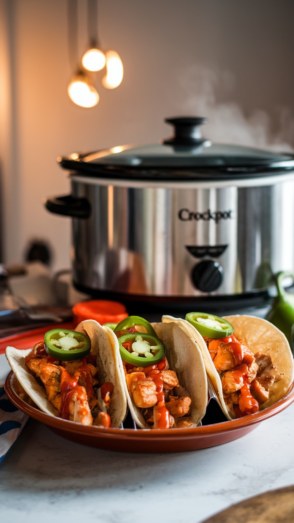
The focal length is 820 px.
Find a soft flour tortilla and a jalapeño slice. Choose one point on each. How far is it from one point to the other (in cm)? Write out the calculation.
Soft flour tortilla: pixel (102, 364), depth ≈ 75.2 cm
Jalapeño slice: pixel (210, 325), depth ≈ 79.6 cm
Difference in the image plane ≈ 10.7 cm
Depth difference = 79.6 - 75.2 = 4.4 cm
Straight-line distance = √(difference in the image plane² + depth difference²) = √(10.7² + 4.4²) = 11.6 cm
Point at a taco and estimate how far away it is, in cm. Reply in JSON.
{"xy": [74, 376], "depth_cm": 73.6}
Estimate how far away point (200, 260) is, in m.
1.081
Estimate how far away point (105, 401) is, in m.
0.721
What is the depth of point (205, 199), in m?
1.066
